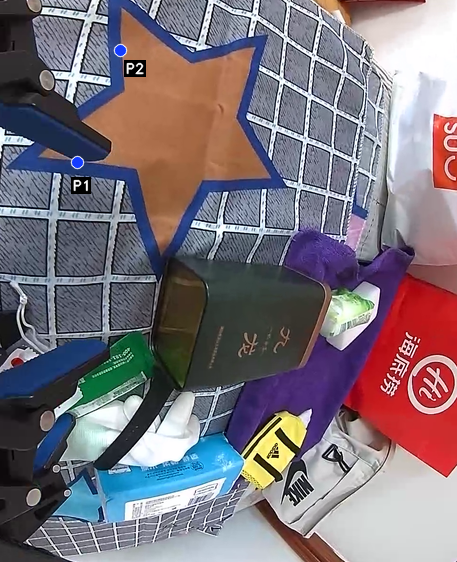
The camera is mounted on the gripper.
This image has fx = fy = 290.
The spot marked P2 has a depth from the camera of 12.8 cm.
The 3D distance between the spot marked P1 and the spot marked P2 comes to 7.8 cm.
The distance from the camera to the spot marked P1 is 14.4 cm.
